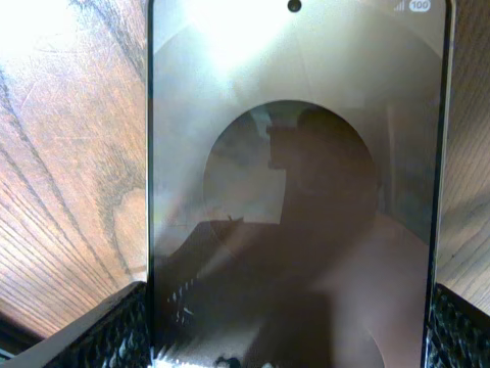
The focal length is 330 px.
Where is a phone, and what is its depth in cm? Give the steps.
Location: (297, 90)
Opposite edges: (148, 184), (440, 184)
Span in pixels = 440 - 148 = 292 px
True span ~ 7.8 cm
Depth = focal length * true span / span in pixels = 330 * 7.8 / 292 = 8.8 cm
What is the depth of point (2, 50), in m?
0.126
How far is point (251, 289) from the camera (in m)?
0.097
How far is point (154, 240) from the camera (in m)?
0.094
